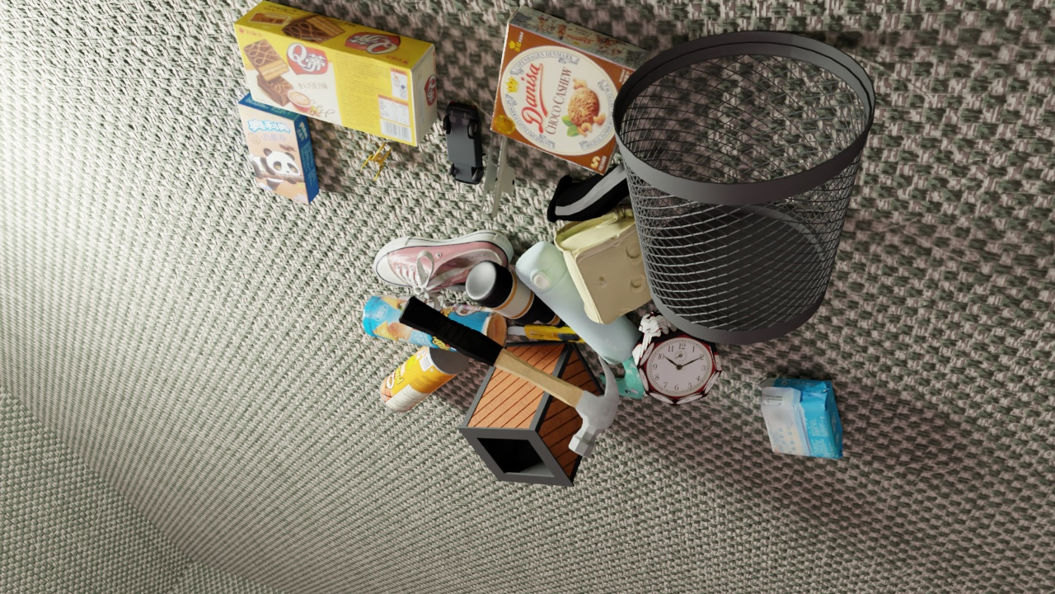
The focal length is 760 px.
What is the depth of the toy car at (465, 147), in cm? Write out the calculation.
Edge pixels: (460, 102), (465, 183)
Physical size parallel to the image plane ≈ 10.0 cm
Apparent size = √((465 - 460)² + (183 - 102)²) = 81 px
Depth = focal length × physical size / apparent size = 760 × 10.0 / 81 = 93.8 cm
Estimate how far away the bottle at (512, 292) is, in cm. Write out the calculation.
Edge pixels: (468, 274), (563, 323)
Physical size parallel to the image plane ≈ 14.9 cm
Apparent size = √((563 - 468)² + (323 - 274)²) = 107 px
Depth = focal length × physical size / apparent size = 760 × 14.9 / 107 = 105.8 cm
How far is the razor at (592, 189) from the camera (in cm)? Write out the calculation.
Edge pixels: (548, 205), (628, 186)
Physical size parallel to the image plane ≈ 9.7 cm
Apparent size = √((628 - 548)² + (205 - 186)²) = 82 px
Depth = focal length × physical size / apparent size = 760 × 9.7 / 82 = 89.9 cm
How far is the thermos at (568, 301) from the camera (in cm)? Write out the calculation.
Edge pixels: (526, 251), (631, 355)
Physical size parallel to the image plane ≈ 20.3 cm
Apparent size = √((631 - 526)² + (355 - 251)²) = 148 px
Depth = focal length × physical size / apparent size = 760 × 20.3 / 148 = 104.2 cm
